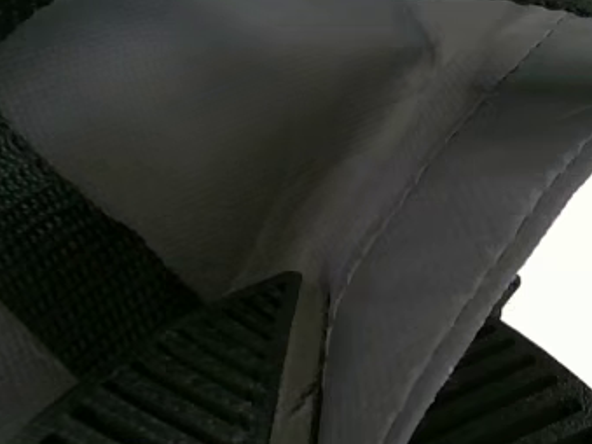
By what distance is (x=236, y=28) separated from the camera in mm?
212

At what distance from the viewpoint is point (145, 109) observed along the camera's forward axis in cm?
20.2

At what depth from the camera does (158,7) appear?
0.689 ft

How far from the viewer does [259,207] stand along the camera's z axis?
0.191 meters

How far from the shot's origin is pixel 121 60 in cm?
20.5

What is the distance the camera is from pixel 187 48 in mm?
209

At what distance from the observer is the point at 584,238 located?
376 millimetres

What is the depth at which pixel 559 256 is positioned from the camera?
36.8 centimetres
